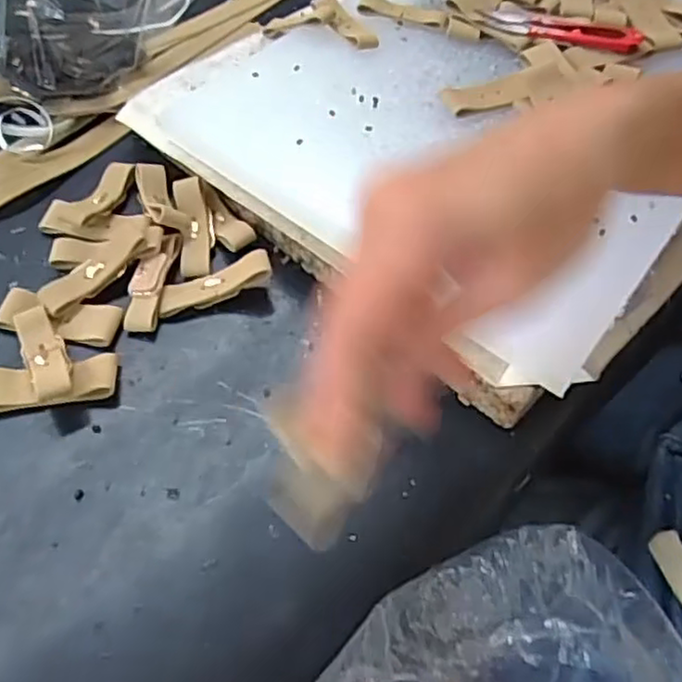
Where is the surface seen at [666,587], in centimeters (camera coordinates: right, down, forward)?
(17.0, 12.4, 37.8)

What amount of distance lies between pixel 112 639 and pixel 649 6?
46.6 cm

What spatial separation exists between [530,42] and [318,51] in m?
0.13

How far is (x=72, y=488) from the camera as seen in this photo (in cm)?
29.4

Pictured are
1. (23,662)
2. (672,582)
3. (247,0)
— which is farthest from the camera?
(247,0)

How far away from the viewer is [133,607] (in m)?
0.27

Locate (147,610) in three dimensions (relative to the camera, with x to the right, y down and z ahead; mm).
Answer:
(-73, 98, 269)

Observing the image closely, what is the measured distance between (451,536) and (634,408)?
245 mm

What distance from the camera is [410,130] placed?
0.36 m

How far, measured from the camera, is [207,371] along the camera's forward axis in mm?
329

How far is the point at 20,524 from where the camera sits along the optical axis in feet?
0.94

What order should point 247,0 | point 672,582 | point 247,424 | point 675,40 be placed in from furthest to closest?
point 247,0 > point 675,40 > point 672,582 > point 247,424

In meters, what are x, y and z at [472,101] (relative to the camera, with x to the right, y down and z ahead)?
(0.075, -0.140, 0.370)

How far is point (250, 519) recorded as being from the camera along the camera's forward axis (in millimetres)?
289

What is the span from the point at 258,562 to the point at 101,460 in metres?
0.08

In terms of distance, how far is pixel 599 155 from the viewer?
0.672 ft

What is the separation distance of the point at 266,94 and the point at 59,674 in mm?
297

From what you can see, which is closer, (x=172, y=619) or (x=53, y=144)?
(x=172, y=619)

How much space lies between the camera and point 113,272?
34.2cm

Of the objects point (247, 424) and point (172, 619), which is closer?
point (172, 619)

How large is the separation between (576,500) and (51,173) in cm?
39.0

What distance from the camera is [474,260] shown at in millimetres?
197
